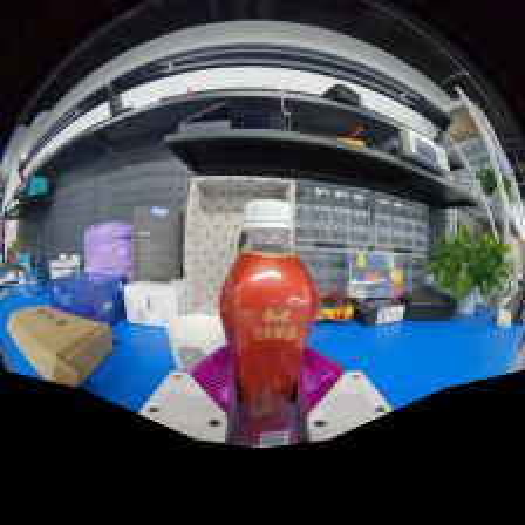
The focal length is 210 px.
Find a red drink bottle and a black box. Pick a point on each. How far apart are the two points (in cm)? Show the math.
Red drink bottle: at (268, 298), depth ≈ 8.0 cm
Black box: at (369, 312), depth ≈ 45.6 cm
Gap across the image ≈ 28.7 cm
Depth gap = 45.6 - 8.0 = 37.6 cm
Total distance = sqrt(gap across the image^2 + depth gap^2) = sqrt(28.7^2 + 37.6^2) = 47.3 cm
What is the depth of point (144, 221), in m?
0.465
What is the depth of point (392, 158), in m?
0.414
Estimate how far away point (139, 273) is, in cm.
46.6
